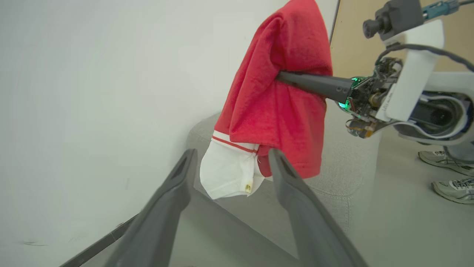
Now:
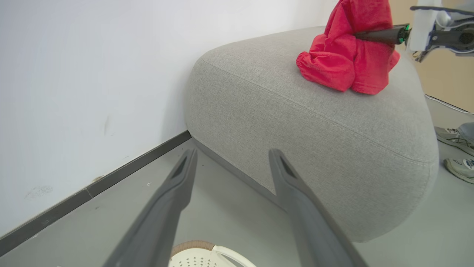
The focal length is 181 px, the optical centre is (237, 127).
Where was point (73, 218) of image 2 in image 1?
[101, 258]
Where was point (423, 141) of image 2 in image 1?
[340, 180]
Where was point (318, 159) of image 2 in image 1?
[270, 199]
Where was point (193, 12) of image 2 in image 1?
[184, 100]
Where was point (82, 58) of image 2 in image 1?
[112, 143]
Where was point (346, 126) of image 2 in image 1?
hidden
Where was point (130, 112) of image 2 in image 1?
[144, 172]
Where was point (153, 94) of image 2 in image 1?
[160, 157]
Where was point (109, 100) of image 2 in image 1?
[129, 166]
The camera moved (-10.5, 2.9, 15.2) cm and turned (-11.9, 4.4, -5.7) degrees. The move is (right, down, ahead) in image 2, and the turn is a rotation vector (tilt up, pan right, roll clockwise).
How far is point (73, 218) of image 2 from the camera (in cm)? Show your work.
In image 1: (101, 258)
Lens distortion: too large to triangulate
Depth ≈ 39.0 cm
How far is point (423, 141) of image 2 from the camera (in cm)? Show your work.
In image 1: (340, 180)
Lens distortion: too large to triangulate
Depth ≈ 26.4 cm
